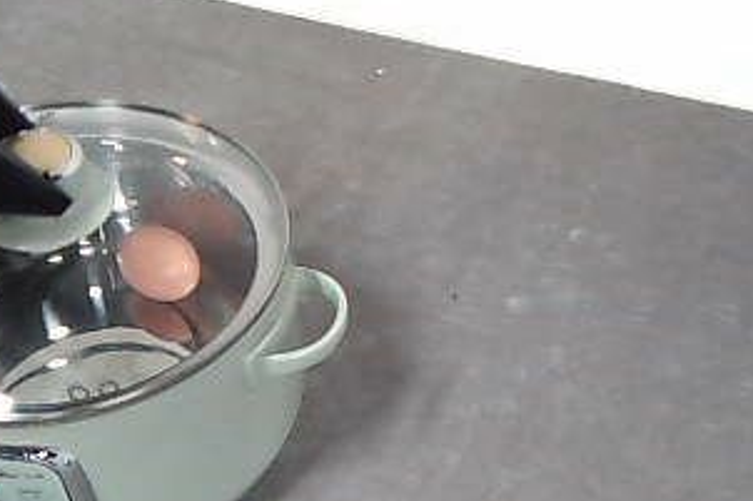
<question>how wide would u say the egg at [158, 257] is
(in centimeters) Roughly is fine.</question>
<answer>About 5cm</answer>
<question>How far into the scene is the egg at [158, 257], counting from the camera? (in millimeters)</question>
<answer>About 658mm</answer>
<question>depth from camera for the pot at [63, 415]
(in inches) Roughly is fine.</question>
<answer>About 20in</answer>
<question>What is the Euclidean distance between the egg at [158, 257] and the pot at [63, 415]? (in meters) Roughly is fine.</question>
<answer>About 0.18m</answer>
